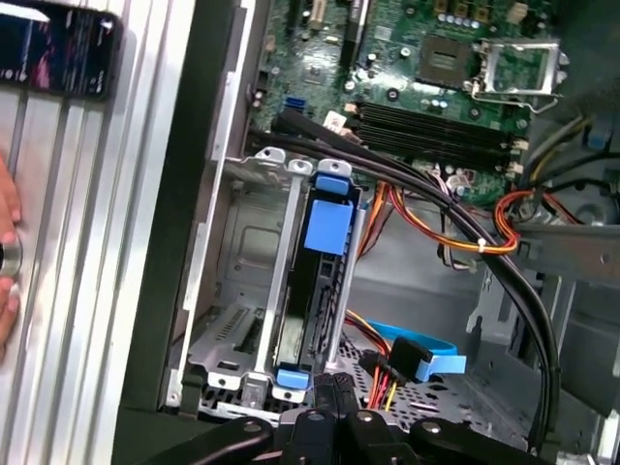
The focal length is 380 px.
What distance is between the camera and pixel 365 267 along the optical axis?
0.360 meters

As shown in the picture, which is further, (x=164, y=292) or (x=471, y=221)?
(x=471, y=221)

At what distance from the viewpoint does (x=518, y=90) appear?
321 mm

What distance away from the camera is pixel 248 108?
0.332m

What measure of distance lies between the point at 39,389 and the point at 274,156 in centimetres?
34.4

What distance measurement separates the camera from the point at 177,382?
0.193m

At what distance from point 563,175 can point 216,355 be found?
338mm

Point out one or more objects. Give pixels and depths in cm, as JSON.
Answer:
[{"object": "disk", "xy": [320, 282], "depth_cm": 20.6}]

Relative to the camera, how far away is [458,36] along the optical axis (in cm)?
33.5

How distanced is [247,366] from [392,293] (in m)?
0.184

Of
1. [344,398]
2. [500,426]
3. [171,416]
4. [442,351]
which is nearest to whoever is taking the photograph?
[344,398]

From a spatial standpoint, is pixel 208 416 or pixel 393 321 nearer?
pixel 208 416

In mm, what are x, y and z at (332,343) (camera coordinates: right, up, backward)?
(13, -59, -213)

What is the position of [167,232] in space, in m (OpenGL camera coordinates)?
(-0.069, 0.002, -0.184)

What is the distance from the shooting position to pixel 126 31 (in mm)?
349

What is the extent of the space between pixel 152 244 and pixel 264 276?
0.180m

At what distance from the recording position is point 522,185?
331 mm

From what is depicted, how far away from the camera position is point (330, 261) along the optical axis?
0.206m
